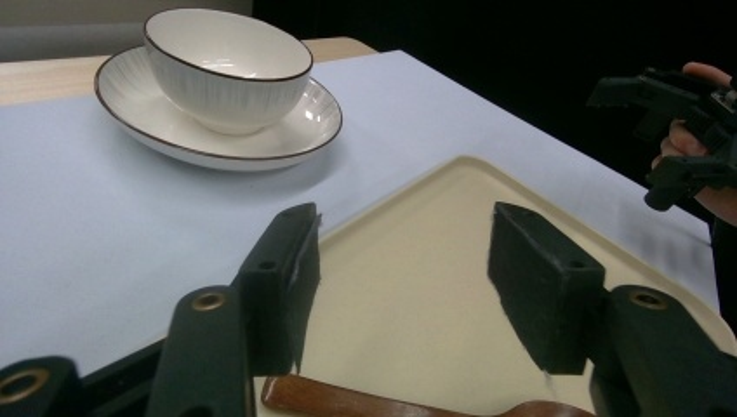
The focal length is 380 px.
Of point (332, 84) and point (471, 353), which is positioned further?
point (332, 84)

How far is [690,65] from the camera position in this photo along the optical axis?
33.8cm

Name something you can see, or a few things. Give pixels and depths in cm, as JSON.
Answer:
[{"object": "handle", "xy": [348, 402], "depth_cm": 17.2}]

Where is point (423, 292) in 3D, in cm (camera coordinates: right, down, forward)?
(3.5, 5.4, 24.4)

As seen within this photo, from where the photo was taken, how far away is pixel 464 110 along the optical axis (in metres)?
0.52

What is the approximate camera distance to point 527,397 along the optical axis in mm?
213

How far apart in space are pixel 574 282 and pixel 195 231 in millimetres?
215

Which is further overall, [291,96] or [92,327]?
[291,96]

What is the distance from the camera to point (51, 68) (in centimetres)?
33.6

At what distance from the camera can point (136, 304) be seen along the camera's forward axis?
185 millimetres

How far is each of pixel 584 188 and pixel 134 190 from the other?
1.519 feet

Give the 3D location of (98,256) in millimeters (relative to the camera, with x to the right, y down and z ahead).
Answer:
(-143, 25, 198)

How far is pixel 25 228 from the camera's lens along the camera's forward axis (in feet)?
0.65

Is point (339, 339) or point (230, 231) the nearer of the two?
point (339, 339)

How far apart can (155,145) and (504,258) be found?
0.23 metres

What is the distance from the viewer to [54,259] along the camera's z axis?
189 mm

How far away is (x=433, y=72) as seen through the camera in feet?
1.97

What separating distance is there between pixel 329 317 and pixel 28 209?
17.5cm
